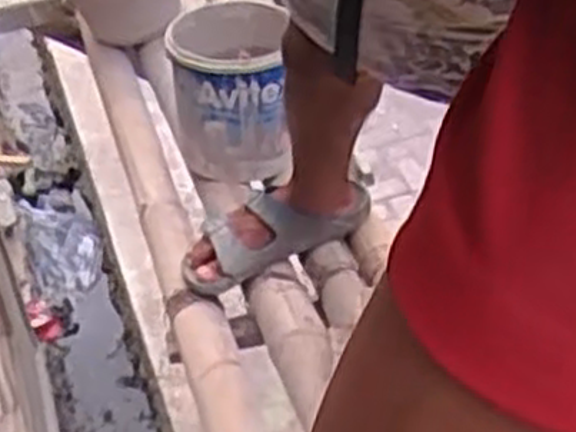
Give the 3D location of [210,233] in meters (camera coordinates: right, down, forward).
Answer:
(-0.094, 0.022, 1.267)

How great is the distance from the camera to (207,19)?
1.375 metres

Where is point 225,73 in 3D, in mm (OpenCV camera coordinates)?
(-78, -177, 1294)

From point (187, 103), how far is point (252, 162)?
11.5 centimetres

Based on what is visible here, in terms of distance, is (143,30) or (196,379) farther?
(143,30)

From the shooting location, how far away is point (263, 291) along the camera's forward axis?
1.238 metres

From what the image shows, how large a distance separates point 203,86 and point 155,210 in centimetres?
17.7

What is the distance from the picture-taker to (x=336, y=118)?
1059 millimetres

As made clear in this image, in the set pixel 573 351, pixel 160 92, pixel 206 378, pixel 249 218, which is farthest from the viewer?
pixel 160 92

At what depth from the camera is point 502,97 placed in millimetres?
214

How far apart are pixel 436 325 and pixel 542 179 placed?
36 mm

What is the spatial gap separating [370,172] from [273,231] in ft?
0.461

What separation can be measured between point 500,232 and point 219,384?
94.7 centimetres

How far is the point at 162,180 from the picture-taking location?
140.5cm

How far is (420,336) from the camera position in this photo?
0.712 ft

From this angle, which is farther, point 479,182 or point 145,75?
point 145,75

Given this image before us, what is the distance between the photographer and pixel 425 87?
0.785 m

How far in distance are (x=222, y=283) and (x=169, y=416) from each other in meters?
1.728

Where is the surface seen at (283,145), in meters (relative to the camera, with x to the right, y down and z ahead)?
(-0.006, -0.093, 1.375)

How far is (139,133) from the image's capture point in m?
1.600

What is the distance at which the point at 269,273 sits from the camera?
125.1cm

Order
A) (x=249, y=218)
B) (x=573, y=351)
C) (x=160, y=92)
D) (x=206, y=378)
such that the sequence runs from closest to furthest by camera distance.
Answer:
(x=573, y=351), (x=206, y=378), (x=249, y=218), (x=160, y=92)
